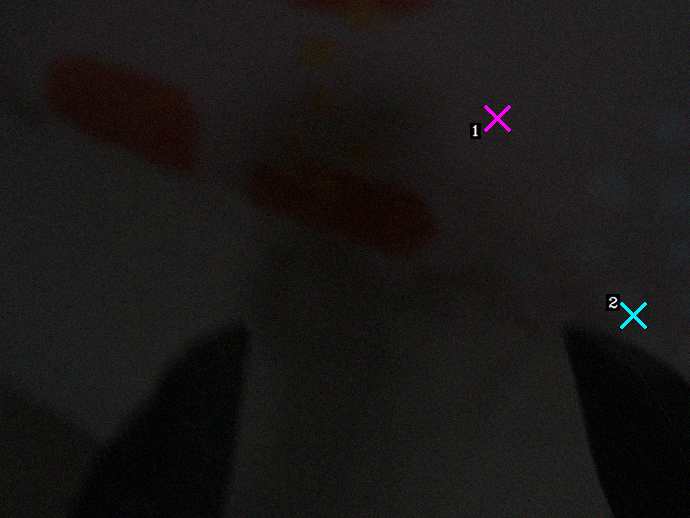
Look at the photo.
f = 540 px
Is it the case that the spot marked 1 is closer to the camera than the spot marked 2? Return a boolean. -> True
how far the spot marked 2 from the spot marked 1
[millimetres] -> Around 98 mm
